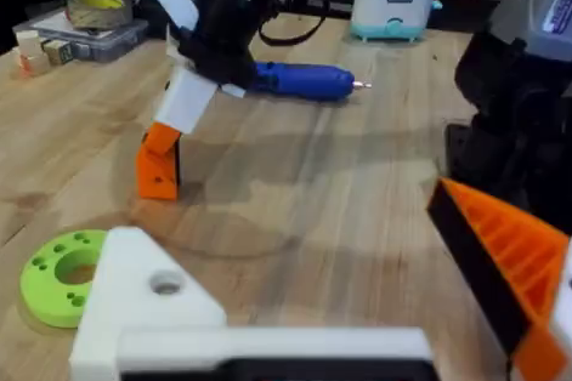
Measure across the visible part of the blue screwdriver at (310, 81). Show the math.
Physical size ≈ 4.7 cm
Endpoints: (310, 99), (312, 64)
Size in the image = √((312 − 310)² + (99 − 64)²) = 35 px
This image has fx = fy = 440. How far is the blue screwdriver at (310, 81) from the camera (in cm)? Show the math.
Depth = focal length × physical size / size in the image = 440 × 4.7 / 35 = 59.1 cm
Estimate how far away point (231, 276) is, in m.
0.369
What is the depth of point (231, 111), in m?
0.595
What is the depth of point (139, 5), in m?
0.782
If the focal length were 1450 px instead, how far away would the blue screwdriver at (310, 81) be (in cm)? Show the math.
Depth = focal length × physical size / size in the image = 1450 × 4.7 / 35 = 194.7 cm
